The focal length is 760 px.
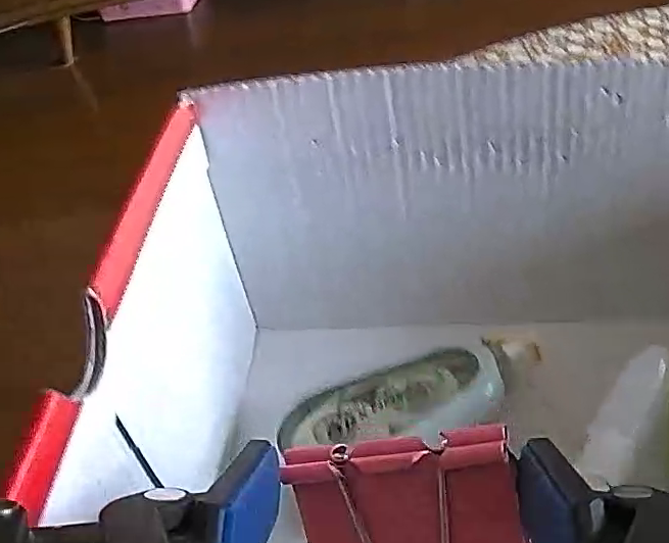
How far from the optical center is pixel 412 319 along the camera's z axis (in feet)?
0.942

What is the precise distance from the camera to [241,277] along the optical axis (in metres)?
0.285

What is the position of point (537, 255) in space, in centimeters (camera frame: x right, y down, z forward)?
(7.0, -0.6, 25.9)

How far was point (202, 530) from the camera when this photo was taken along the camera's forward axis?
11.1 cm

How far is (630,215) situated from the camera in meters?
0.241

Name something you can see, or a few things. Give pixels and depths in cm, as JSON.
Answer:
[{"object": "red binder clip", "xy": [407, 504], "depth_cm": 15.6}]

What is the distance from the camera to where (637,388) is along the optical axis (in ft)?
0.688

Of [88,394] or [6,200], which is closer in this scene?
[88,394]

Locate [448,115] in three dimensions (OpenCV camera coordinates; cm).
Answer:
(3.4, -4.8, 22.9)

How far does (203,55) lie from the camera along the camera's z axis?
157.8 cm

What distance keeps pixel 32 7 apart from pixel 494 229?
1563 millimetres

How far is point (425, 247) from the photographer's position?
26.3 cm

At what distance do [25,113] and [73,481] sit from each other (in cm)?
157.9

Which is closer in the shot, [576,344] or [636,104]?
[636,104]

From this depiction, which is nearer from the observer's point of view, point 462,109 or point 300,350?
point 462,109

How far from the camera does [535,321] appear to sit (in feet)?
0.914

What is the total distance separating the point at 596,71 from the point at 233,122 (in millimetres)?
113

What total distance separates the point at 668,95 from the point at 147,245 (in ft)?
0.515
